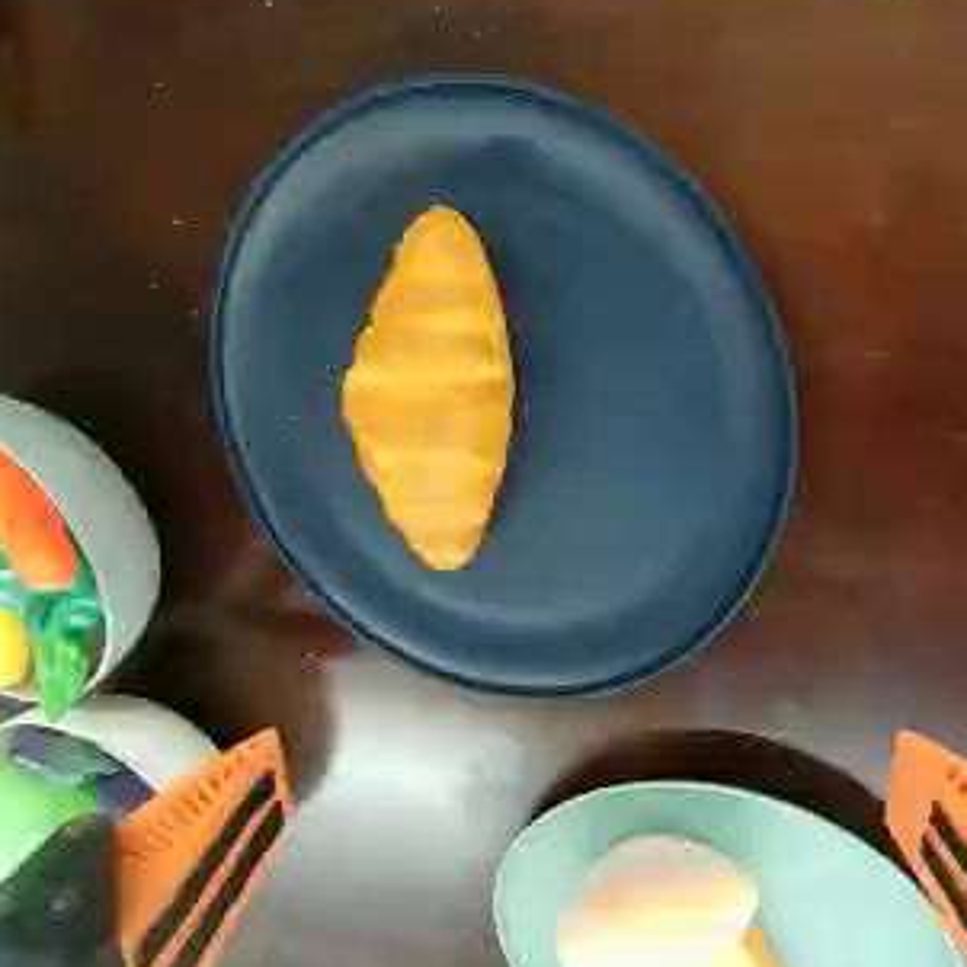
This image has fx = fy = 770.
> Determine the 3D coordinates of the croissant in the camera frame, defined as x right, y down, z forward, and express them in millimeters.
[-56, -79, 282]
